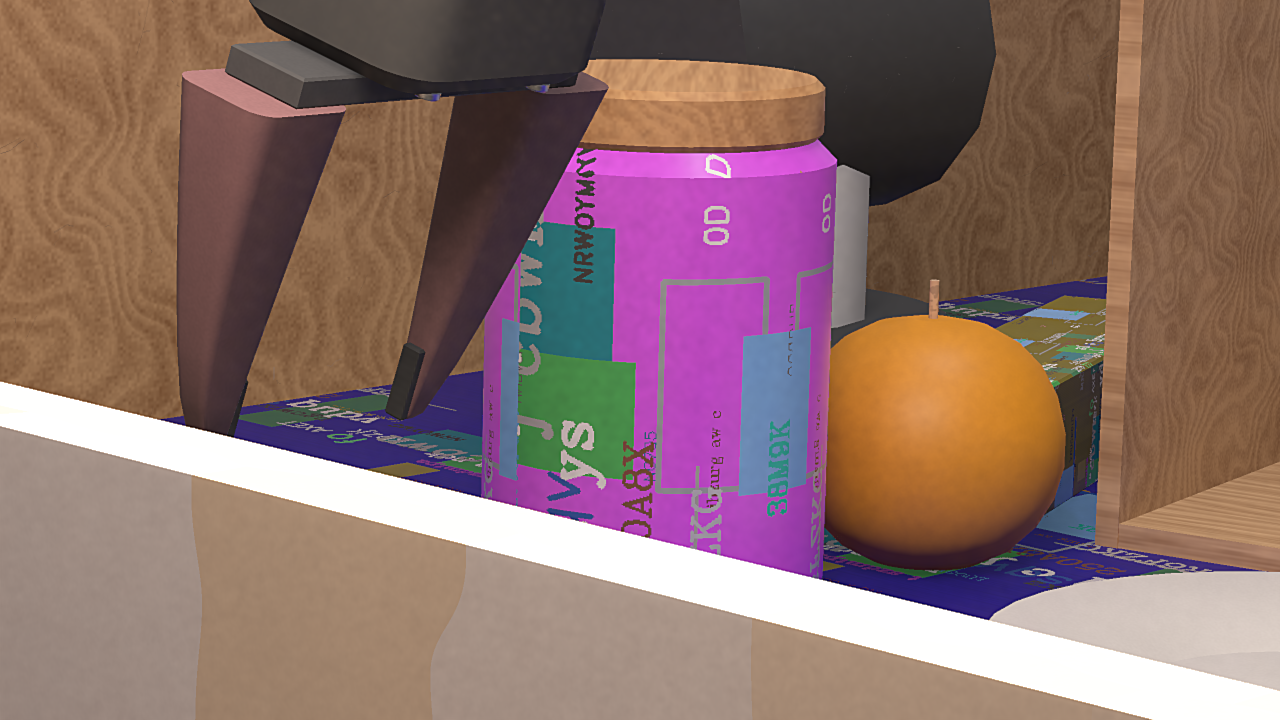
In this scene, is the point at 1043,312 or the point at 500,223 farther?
the point at 1043,312

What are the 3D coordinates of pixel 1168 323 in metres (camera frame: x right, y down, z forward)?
(0.147, -0.010, 1.081)

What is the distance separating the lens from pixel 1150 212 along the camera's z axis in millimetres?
1062

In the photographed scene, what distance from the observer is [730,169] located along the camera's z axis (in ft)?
3.042

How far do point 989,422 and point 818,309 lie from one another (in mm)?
75

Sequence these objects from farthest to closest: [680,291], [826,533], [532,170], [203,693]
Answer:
1. [826,533]
2. [680,291]
3. [532,170]
4. [203,693]

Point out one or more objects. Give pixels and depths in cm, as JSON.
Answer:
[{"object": "jar", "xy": [676, 319], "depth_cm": 92.9}]

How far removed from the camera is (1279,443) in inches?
45.60

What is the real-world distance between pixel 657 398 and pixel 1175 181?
211 millimetres

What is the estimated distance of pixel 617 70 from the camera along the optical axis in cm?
97.0

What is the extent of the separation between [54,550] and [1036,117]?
1212 millimetres

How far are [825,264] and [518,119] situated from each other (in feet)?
0.689

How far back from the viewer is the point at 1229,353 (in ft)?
3.671

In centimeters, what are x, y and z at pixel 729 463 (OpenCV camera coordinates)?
(2.2, 2.5, 93.9)

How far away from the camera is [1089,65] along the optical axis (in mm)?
1739

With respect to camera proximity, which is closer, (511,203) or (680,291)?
(511,203)

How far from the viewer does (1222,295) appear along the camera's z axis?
1110mm

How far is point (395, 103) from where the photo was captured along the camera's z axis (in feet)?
4.730
